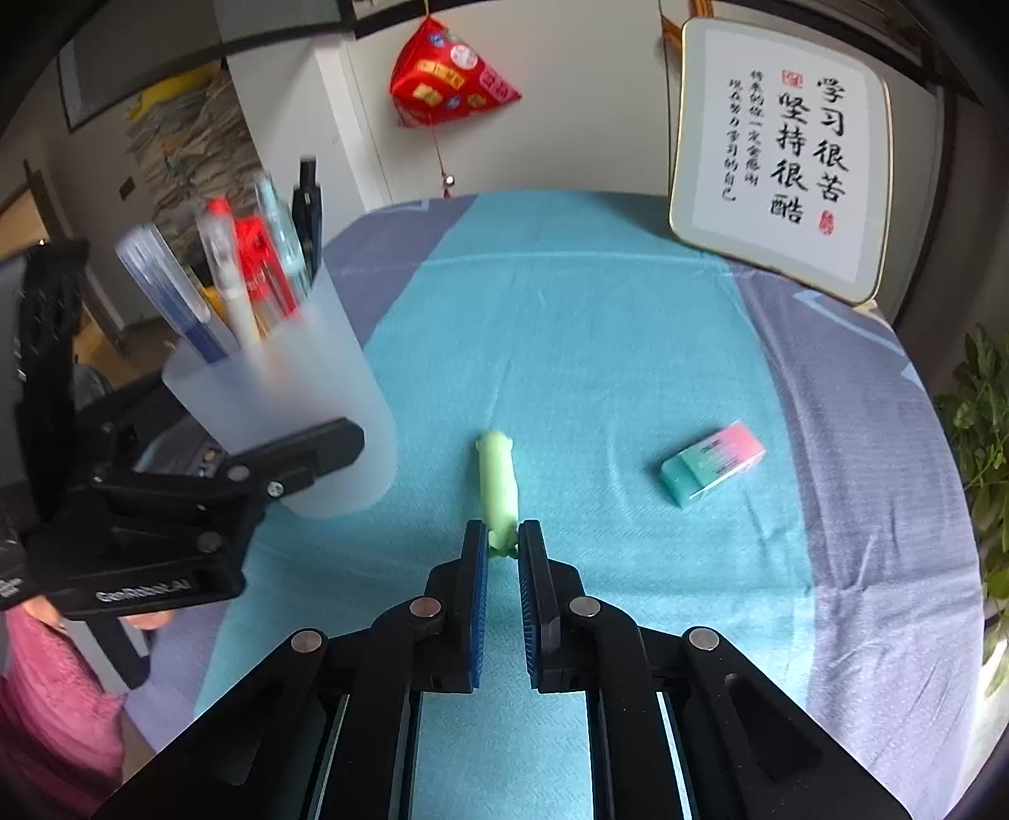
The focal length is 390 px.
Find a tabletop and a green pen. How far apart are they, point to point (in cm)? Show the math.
Tabletop: at (599, 328), depth ≈ 22.0 cm
Green pen: at (495, 482), depth ≈ 15.4 cm
Offset in the image plane ≈ 10.1 cm
Depth offset = 22.0 - 15.4 = 6.6 cm
Total distance = √(offset in the image plane² + depth offset²) = √(10.1² + 6.6²) = 12.1 cm
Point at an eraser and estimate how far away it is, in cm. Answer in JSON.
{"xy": [712, 463], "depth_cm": 14.2}
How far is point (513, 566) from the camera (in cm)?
14.0
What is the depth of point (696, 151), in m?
0.23
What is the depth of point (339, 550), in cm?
15.4
